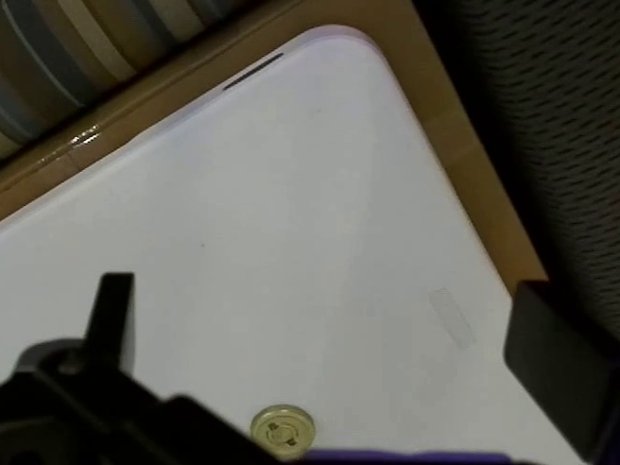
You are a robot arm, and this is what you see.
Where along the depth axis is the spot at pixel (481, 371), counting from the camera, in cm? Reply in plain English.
The camera sees the spot at pixel (481, 371) at a depth of 73 cm.
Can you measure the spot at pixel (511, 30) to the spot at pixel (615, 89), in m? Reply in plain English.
The actual distance between the spot at pixel (511, 30) and the spot at pixel (615, 89) is close to 0.11 m.
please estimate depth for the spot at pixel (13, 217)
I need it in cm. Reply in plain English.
From where the picture was taken, the spot at pixel (13, 217) is about 59 cm away.
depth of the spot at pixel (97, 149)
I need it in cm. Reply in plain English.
The spot at pixel (97, 149) has a depth from the camera of 60 cm.
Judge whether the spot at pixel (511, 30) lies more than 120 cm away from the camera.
No.
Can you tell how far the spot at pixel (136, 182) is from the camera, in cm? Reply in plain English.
Relative to the camera, the spot at pixel (136, 182) sits at a depth of 59 cm.
